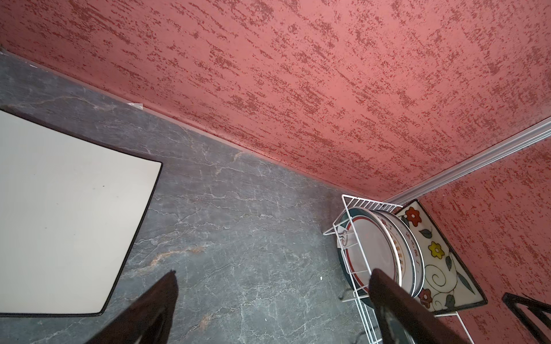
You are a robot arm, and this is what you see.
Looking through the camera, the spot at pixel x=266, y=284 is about 373 mm away.
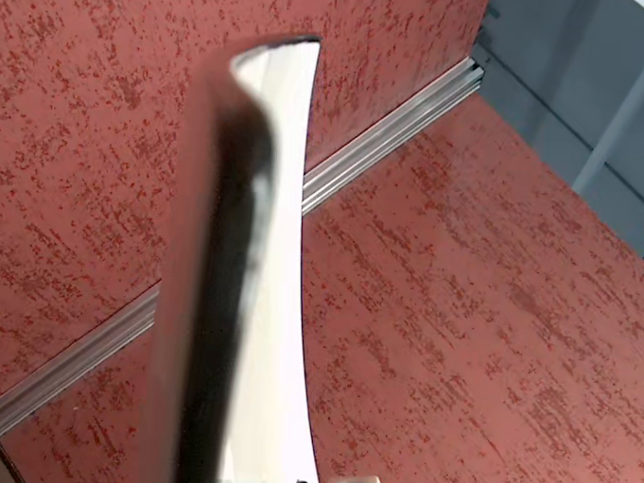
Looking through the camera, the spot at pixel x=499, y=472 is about 793 mm away.
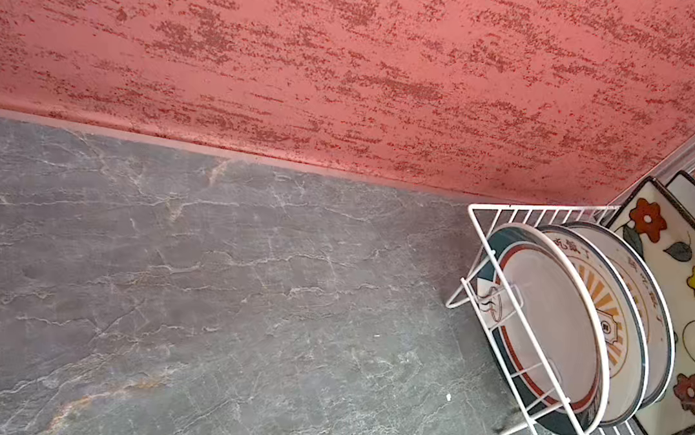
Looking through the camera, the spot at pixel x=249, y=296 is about 423 mm away.
